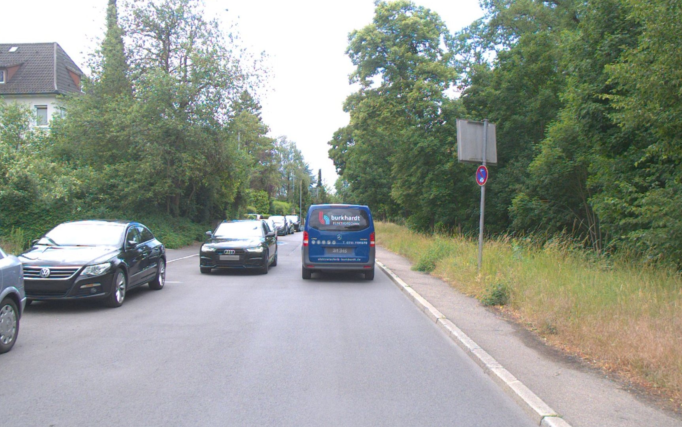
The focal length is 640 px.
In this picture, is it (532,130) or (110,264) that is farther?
(532,130)

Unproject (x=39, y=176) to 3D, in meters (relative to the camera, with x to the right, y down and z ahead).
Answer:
(-14.31, -1.67, 30.42)

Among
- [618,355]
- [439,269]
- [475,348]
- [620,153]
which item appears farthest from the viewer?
[620,153]

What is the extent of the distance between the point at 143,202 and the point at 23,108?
18853mm

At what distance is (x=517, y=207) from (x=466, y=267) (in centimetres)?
1682

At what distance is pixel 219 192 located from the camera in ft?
124

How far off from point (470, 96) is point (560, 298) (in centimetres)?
3269

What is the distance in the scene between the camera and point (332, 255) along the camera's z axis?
15.2 m

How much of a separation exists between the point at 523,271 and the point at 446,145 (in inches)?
1015

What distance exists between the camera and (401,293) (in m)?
13.5

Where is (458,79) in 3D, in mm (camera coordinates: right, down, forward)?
(7121, -7703, 38471)

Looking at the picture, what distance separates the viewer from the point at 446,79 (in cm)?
3795

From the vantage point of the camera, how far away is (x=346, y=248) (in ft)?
50.0

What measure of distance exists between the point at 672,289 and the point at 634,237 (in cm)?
135

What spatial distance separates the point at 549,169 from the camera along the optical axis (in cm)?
2916

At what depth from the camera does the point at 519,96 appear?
3519cm

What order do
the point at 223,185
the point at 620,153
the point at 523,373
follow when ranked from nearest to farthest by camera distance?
1. the point at 523,373
2. the point at 620,153
3. the point at 223,185

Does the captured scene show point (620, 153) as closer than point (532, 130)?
Yes

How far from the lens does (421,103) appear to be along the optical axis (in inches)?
1450

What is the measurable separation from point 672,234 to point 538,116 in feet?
83.9

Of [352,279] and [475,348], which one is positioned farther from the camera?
[352,279]

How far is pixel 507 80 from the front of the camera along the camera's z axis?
3457cm

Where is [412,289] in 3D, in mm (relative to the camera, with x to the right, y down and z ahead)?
(1521, 1534, 13613)
